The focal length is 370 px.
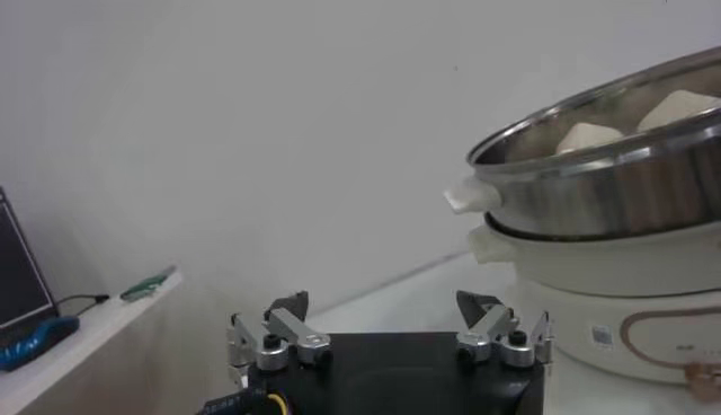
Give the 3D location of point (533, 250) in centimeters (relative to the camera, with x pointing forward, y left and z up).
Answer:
(33.7, -15.5, -3.6)

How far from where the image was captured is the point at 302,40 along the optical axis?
63.3 cm

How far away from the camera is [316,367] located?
0.499ft

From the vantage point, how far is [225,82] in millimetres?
652

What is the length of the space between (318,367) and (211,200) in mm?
620

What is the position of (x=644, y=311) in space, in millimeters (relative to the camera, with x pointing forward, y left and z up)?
(285, -219, -78)

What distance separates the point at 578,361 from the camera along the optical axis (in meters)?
0.37

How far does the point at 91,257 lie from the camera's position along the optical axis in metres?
0.73

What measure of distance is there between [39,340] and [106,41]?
493 mm

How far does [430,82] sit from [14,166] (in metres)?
0.79

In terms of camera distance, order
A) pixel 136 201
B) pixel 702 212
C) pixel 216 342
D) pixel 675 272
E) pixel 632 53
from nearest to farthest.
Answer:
pixel 702 212, pixel 675 272, pixel 632 53, pixel 136 201, pixel 216 342

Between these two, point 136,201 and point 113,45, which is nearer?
point 113,45

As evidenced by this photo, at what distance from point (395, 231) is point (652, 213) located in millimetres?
482

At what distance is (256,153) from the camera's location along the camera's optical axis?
2.236 ft

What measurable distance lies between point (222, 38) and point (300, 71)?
143 millimetres

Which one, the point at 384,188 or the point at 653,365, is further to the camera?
the point at 384,188

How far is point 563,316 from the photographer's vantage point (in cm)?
34.5

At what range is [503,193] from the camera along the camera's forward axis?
33.9cm

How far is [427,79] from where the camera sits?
25.46 inches

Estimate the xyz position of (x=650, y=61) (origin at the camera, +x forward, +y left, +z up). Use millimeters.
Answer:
(632, -495, 258)

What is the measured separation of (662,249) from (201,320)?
2.533ft

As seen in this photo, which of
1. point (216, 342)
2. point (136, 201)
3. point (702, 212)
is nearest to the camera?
point (702, 212)

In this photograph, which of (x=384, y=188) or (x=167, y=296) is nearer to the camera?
(x=384, y=188)
